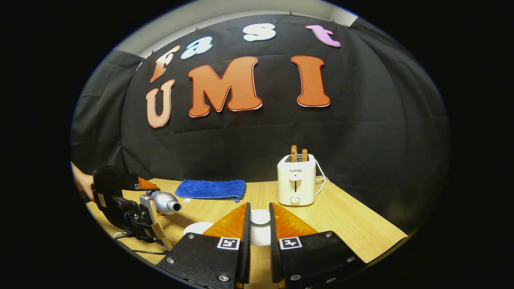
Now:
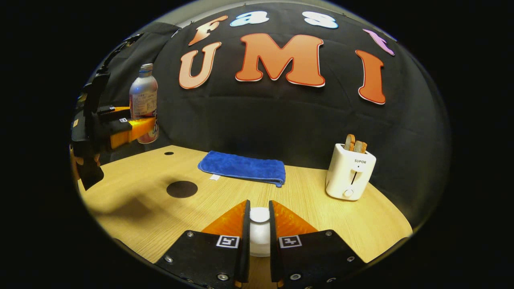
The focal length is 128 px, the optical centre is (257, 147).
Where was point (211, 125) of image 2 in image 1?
[180, 157]
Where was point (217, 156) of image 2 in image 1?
[189, 184]
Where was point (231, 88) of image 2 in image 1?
[188, 124]
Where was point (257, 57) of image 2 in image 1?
[202, 92]
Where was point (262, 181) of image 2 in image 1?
[223, 199]
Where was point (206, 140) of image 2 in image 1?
[180, 171]
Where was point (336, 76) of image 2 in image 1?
[272, 93]
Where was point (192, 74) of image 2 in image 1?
[157, 114]
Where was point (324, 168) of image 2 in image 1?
hidden
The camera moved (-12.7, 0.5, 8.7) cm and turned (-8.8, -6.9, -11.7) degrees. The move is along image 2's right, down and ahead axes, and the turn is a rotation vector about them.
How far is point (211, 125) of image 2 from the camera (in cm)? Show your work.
In image 1: (180, 157)
Lens distortion: too large to triangulate
Depth by eye ≈ 58.3 cm
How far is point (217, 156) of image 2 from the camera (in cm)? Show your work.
In image 1: (189, 184)
Lens distortion: too large to triangulate
Depth by eye ≈ 53.2 cm
